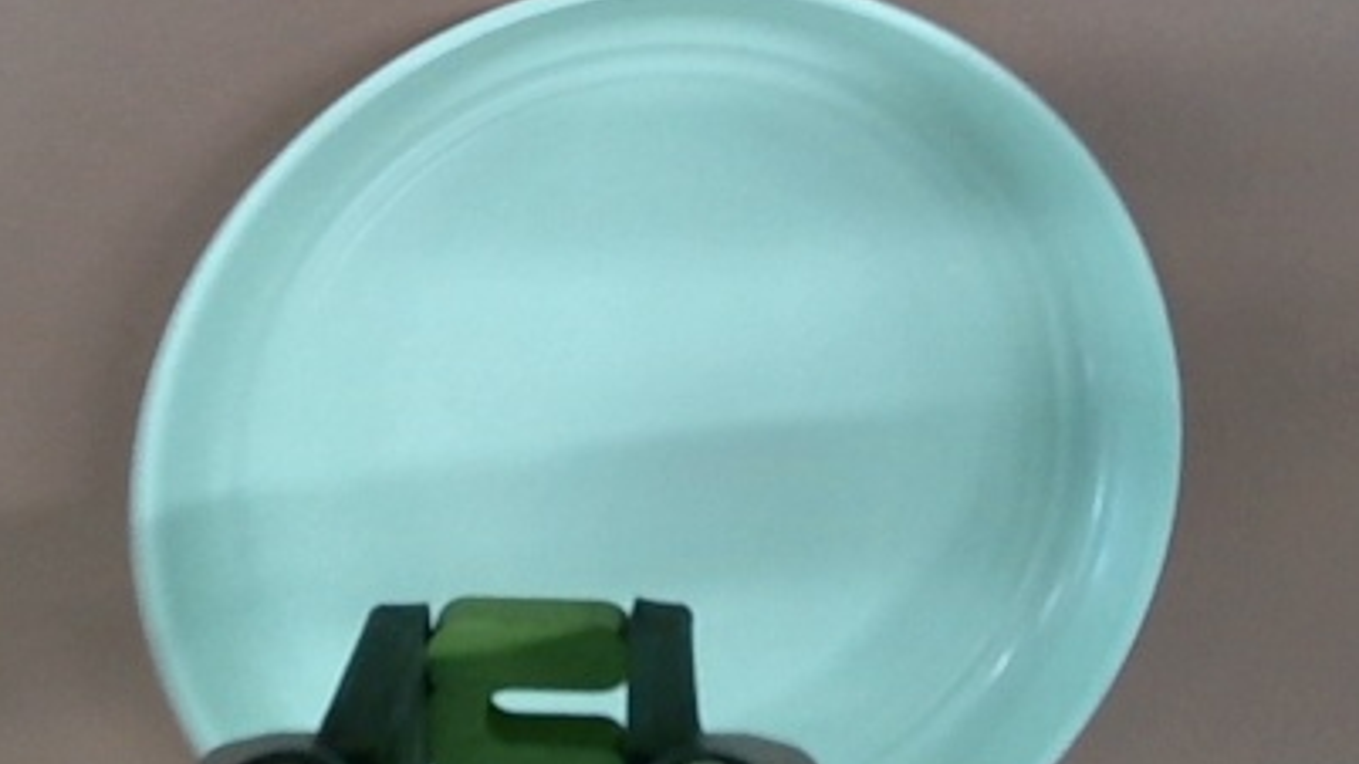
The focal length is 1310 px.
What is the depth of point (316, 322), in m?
0.243
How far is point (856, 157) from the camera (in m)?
0.251
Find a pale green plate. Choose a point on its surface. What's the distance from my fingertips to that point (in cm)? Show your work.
Where the fingertips would meet: at (534, 688), depth ≈ 16.4 cm
Pale green plate: at (714, 292), depth ≈ 25.6 cm
Forward = object depth - fingertip depth = 25.6 - 16.4 = 9.2 cm
Right of the fingertips ≈ 2.9 cm
Down from the fingertips ≈ -4.4 cm
Straight-line distance = √(forward² + right² + down²) = √(9.2² + 2.9² + (-4.4)²) = 10.6 cm
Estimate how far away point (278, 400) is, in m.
0.243
